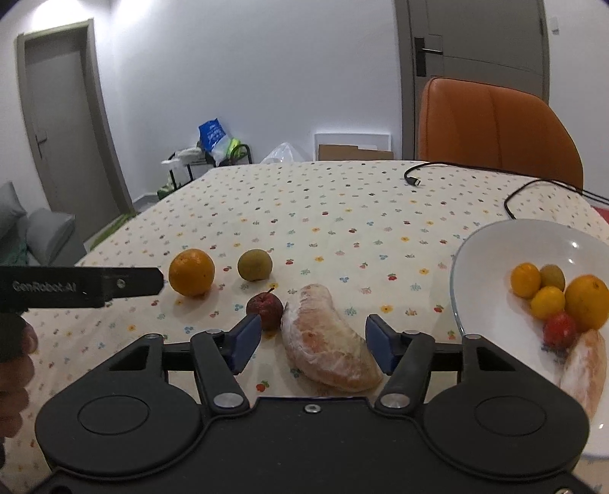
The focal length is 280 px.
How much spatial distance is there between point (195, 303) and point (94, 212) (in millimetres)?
2640

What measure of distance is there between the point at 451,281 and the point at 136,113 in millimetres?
2682

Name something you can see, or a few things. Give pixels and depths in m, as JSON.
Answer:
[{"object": "peeled pomelo segment", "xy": [330, 342], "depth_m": 0.151}, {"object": "tabletop", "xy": [323, 197], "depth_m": 0.352}]

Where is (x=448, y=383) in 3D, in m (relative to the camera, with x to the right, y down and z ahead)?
(0.072, 0.070, 0.128)

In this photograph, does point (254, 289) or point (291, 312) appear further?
point (254, 289)

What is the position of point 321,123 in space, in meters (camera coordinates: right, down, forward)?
(0.050, -0.768, 1.586)

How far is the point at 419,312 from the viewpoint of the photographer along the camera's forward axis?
18.0cm

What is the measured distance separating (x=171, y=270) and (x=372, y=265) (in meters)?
0.164

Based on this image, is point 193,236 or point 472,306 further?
point 193,236

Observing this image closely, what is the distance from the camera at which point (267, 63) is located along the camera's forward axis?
1443 mm

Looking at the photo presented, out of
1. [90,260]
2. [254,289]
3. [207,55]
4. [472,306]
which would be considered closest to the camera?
[472,306]

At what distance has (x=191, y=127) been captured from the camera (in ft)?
6.081

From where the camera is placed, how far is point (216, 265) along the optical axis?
253 mm

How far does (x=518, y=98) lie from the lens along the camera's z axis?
1.527 feet

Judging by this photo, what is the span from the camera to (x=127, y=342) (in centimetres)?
18.0

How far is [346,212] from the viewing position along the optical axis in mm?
308

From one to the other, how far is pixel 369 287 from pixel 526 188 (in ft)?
1.069

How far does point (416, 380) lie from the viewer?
2.52 inches
